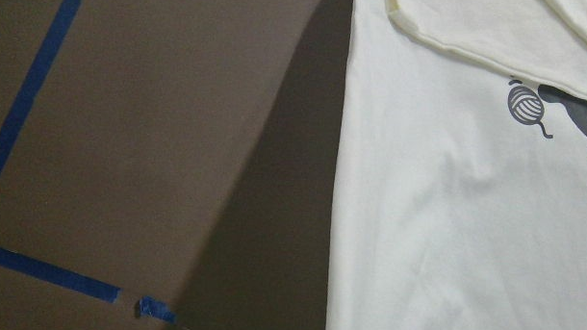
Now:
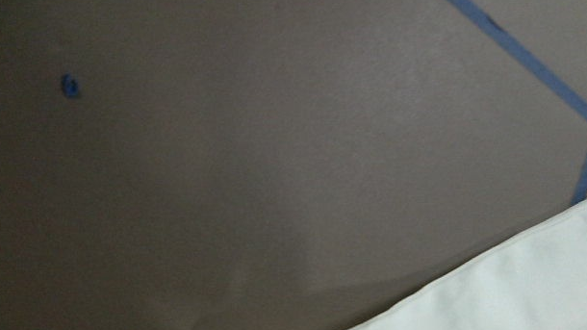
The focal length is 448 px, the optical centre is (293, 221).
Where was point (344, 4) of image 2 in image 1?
out of view
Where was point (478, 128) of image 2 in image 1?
out of view
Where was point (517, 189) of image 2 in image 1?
out of view
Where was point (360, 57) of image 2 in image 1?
out of view
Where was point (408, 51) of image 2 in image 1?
out of view
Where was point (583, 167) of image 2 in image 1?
out of view
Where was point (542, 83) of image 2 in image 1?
out of view
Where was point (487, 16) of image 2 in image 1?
out of view
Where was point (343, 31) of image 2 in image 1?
out of view
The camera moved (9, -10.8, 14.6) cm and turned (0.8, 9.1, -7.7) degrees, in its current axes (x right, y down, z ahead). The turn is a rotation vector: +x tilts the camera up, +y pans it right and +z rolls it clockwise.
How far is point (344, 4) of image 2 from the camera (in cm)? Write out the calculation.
Same point in image 1: out of view, so can't triangulate
Depth by eye ≈ 20.8 cm
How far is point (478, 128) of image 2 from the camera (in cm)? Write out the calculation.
Same point in image 1: out of view, so can't triangulate
Depth by eye ≈ 23.4 cm
